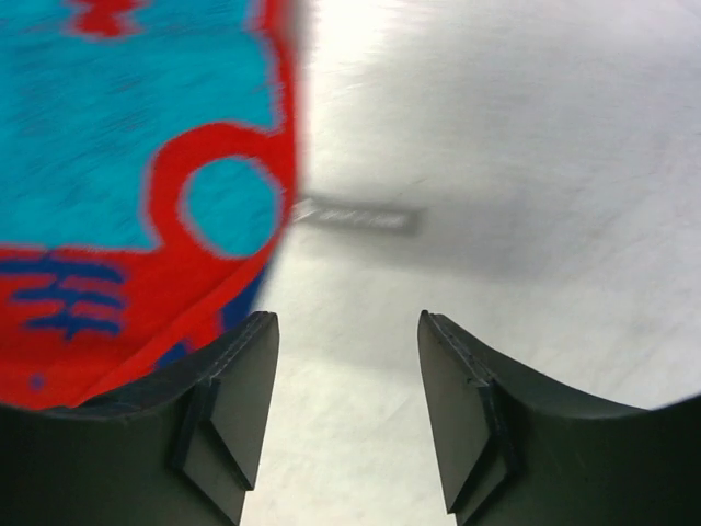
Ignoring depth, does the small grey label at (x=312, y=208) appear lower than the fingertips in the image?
No.
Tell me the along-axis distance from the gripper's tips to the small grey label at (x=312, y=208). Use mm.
58 millimeters in the pointing direction.
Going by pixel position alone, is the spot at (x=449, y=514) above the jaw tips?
No.
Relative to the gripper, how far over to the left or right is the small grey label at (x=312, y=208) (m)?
I'd say 0.013 meters left.
